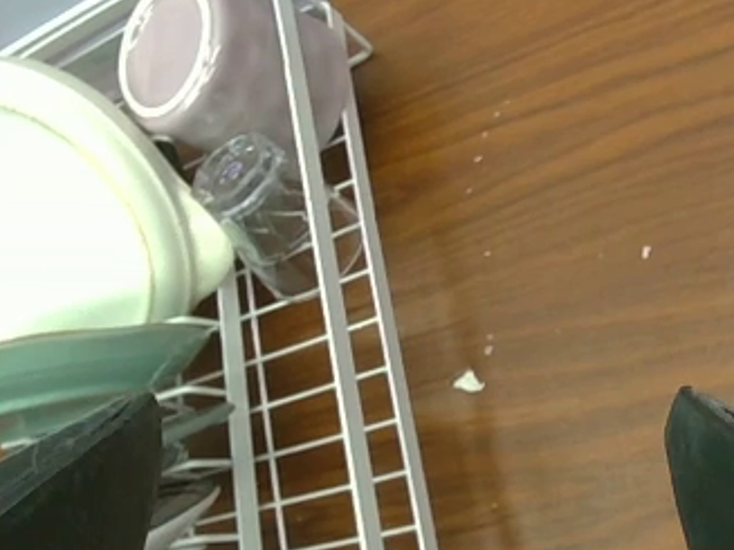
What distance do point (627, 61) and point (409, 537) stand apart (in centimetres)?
27.2

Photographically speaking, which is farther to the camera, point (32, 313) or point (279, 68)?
point (32, 313)

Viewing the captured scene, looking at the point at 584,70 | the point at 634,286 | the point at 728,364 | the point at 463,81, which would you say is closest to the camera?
the point at 728,364

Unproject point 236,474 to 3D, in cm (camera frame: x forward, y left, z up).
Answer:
(44.7, 6.5, -10.1)

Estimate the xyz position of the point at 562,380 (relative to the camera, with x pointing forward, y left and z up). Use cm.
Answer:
(43.6, -9.8, -5.3)

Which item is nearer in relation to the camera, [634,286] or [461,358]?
[634,286]

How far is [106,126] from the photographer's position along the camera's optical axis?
0.433 metres

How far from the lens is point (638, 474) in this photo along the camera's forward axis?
1.332 feet

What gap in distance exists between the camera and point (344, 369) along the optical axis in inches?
15.31

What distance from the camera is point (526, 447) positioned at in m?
0.439

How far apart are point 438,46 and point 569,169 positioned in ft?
0.386

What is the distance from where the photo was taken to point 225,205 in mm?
431

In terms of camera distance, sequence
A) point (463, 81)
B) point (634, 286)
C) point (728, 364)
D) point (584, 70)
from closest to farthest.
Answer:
point (728, 364) < point (634, 286) < point (584, 70) < point (463, 81)

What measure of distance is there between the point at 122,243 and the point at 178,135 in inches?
2.43

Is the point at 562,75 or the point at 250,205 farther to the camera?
the point at 562,75

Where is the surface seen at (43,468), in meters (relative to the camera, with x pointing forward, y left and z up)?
(0.109, 0.039, -0.023)

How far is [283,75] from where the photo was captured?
439 mm

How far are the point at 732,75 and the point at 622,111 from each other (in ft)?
0.182

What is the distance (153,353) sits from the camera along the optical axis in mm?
406

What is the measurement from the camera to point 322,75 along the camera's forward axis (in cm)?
46.1

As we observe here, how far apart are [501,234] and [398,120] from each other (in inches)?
4.00

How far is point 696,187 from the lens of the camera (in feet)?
1.379

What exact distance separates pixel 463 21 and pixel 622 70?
0.105m
